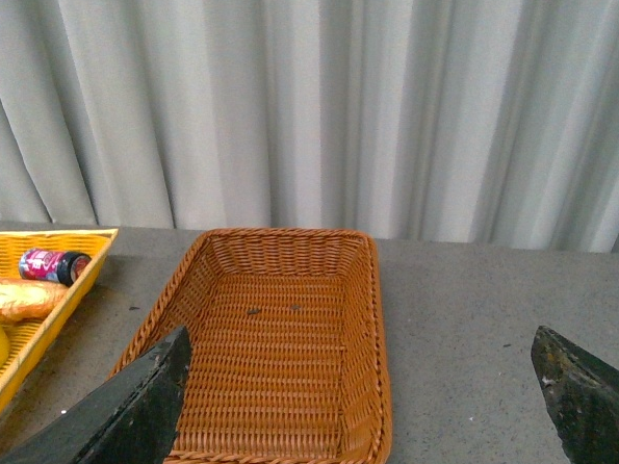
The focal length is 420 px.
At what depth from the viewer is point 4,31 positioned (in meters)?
0.584

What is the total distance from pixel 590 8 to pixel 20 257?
0.854m

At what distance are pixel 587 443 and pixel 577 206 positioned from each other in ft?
2.317

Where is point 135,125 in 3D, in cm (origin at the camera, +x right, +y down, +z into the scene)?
(-26.7, -16.4, 64.6)

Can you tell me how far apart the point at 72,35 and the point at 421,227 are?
60.2 centimetres

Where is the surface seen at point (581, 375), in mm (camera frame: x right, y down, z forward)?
(53, 28, 78)

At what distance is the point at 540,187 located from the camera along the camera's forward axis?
0.639m

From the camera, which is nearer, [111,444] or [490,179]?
[111,444]

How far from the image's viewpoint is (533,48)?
57.3 cm

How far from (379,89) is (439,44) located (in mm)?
103

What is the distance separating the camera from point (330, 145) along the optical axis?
65.0 cm

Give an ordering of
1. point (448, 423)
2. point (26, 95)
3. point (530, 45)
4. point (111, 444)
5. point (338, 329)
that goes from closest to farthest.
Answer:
1. point (111, 444)
2. point (448, 423)
3. point (338, 329)
4. point (530, 45)
5. point (26, 95)

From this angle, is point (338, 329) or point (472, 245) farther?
point (472, 245)

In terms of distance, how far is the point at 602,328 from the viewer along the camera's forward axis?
1.644 feet

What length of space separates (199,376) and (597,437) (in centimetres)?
40.9

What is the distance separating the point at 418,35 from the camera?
0.566 metres

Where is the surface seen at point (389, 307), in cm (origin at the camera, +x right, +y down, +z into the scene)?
(10.6, 10.0, 54.4)

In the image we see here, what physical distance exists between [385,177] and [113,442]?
2.065ft

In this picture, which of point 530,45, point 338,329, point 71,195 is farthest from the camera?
point 71,195

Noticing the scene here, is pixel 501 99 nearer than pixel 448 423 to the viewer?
No

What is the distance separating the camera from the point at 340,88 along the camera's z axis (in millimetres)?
625

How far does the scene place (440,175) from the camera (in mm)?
678

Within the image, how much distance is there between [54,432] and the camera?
6.8cm
